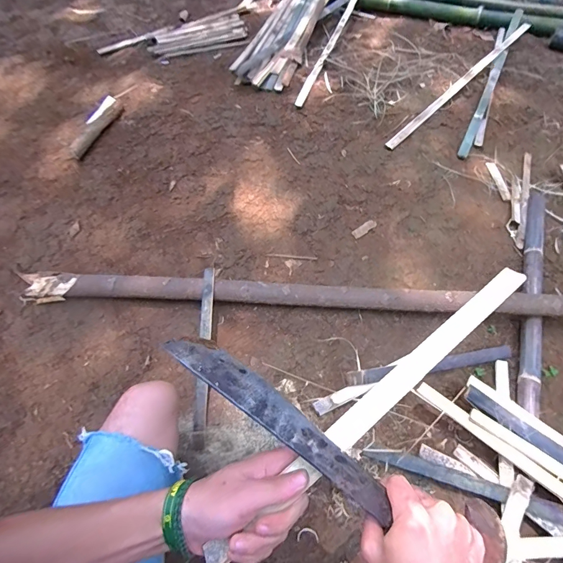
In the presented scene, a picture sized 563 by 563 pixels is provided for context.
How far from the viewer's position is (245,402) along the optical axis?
32.4cm

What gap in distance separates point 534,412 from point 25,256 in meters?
1.406

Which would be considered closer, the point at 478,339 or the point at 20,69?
the point at 478,339

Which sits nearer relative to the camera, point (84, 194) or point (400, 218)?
point (400, 218)

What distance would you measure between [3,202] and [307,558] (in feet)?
4.432

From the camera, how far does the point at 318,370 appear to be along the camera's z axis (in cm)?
85.6

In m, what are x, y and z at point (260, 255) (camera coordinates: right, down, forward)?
(-0.058, -0.080, 1.035)

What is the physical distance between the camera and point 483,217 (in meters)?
1.038

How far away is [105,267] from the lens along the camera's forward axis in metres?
1.071

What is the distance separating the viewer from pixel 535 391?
0.771 meters

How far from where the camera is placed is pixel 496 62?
1350mm

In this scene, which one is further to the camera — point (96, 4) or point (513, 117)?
point (96, 4)

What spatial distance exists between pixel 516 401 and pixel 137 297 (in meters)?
0.977

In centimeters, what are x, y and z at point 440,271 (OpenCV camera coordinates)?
(44.9, -2.9, 94.6)

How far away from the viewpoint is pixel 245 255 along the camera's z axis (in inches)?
40.97

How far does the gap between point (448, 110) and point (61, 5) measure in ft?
7.008

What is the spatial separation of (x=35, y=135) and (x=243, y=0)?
123.1cm

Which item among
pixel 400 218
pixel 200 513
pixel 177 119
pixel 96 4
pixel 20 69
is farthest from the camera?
pixel 96 4

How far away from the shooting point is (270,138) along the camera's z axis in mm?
1273

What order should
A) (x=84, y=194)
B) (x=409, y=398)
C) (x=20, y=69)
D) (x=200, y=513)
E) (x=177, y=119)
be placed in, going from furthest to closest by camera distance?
(x=20, y=69) > (x=177, y=119) > (x=84, y=194) > (x=409, y=398) > (x=200, y=513)

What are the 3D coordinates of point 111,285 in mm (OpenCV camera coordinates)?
(-445, 8, 959)

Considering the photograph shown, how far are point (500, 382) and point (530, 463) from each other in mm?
174

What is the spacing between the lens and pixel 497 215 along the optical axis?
103.8 cm
